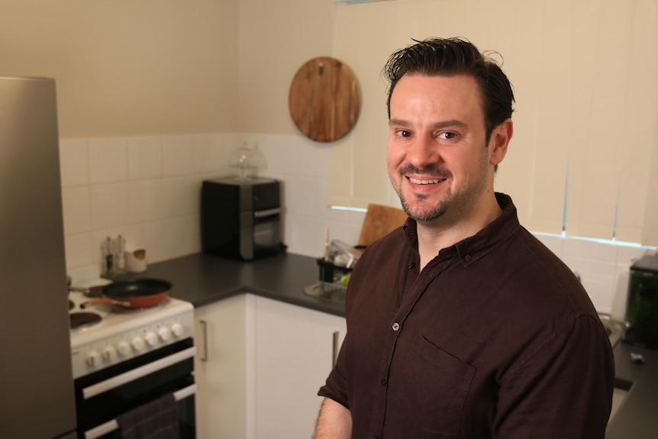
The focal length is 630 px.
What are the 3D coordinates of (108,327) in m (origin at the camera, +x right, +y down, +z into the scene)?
(-0.75, 0.37, 2.14)

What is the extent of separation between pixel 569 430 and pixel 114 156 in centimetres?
224

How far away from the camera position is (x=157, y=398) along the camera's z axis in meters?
2.29

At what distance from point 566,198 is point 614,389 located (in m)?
0.76

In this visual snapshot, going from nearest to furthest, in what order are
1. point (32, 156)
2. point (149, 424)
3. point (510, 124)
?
1. point (510, 124)
2. point (32, 156)
3. point (149, 424)

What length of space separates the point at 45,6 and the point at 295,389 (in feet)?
5.90

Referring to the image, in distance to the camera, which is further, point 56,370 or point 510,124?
point 56,370

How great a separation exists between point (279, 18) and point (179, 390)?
1808 millimetres

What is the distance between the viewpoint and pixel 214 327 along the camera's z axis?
256 centimetres

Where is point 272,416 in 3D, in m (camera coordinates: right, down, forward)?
(-0.25, 0.85, 2.72)

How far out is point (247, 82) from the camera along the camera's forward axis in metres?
3.27

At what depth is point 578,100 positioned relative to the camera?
2285 mm

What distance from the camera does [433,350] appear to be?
1.16m

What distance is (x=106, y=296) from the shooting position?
234 cm

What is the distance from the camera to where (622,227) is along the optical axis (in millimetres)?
2256

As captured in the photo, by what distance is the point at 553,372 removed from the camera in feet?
3.27

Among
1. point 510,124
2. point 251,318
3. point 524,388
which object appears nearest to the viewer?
point 524,388

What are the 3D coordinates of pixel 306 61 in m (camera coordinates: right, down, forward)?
(-0.11, -0.76, 3.03)

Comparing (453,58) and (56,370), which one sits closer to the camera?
(453,58)

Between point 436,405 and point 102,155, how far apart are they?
2.00 metres

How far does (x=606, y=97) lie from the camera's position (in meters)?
2.22

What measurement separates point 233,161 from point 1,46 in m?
1.25
